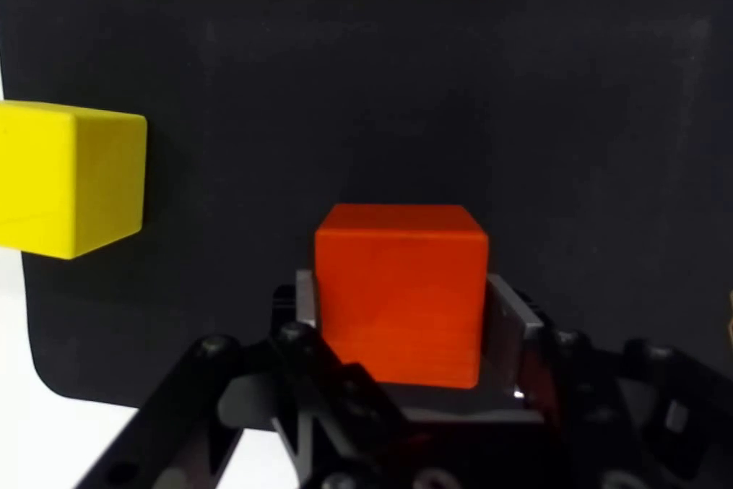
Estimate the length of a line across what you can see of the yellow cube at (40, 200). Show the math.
True span ≈ 5.1 cm
Opposite edges: (38, 254), (46, 103)
Span in pixels = √((46 - 38)² + (254 - 103)²) = 151 px
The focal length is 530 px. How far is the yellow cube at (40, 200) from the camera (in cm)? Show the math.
Depth = focal length · true span / span in pixels = 530 · 5.1 / 151 = 17.9 cm
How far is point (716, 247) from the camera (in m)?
0.192
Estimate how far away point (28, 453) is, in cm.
27.7
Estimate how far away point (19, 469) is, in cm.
28.0
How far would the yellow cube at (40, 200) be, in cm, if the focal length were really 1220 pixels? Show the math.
Depth = focal length · true span / span in pixels = 1220 · 5.1 / 151 = 41.2 cm
